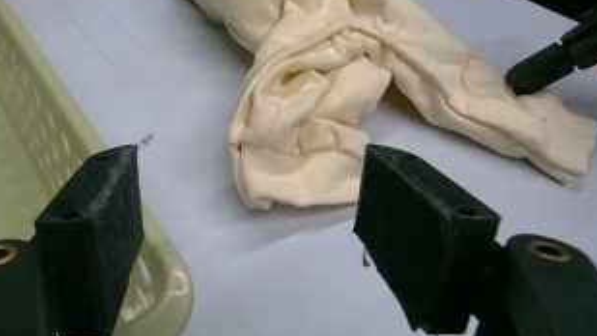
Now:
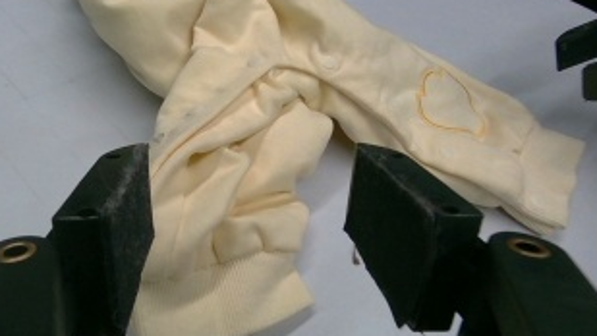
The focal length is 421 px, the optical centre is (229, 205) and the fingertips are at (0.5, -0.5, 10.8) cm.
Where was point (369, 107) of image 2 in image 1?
[420, 65]
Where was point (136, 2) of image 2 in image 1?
out of view
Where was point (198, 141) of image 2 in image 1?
[293, 60]
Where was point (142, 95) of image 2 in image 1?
[235, 57]
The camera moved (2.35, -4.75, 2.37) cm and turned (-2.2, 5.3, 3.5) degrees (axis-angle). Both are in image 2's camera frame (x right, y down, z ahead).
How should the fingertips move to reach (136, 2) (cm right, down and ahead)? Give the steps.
Match in image 1: out of view, so can't triangulate
Depth by eye ≈ 25.7 cm
Right of the camera ≈ -5.8 cm
Down from the camera ≈ -12.5 cm
Offset = (right, down, depth) - fingertips = (-5.8, -12.5, 25.7) - (0.5, -0.5, 10.8) = (-6.3, -12.0, 14.9) cm
Between the fingers? no
